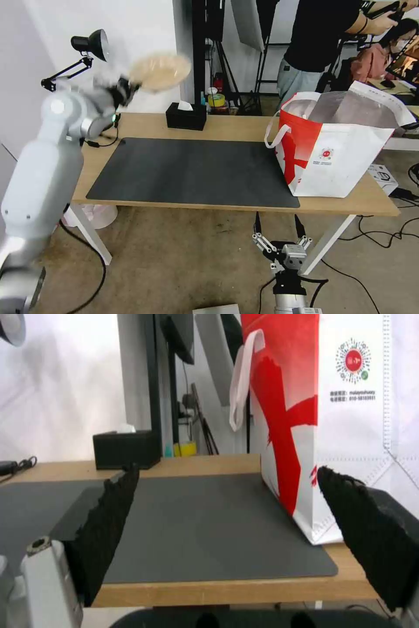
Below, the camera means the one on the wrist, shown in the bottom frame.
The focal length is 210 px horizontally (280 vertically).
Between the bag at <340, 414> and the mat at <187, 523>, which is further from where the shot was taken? the mat
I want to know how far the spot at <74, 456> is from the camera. 35.7 inches
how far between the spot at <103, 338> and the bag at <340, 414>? 34.3 inches
